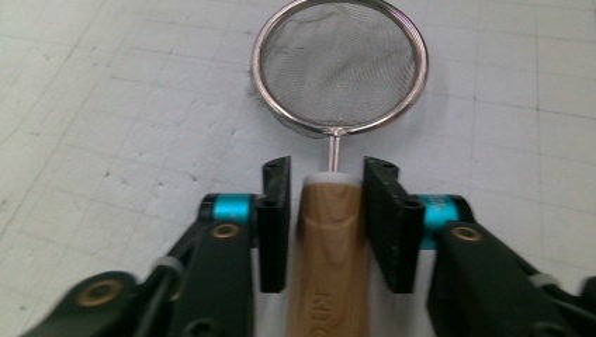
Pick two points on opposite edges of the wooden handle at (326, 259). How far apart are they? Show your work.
Physical size ≈ 1.9 cm
Edges: (294, 259), (366, 259)
Size in pixels = 366 − 294 = 72 px
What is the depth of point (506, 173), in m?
0.11
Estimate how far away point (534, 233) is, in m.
0.10
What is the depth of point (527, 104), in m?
0.12
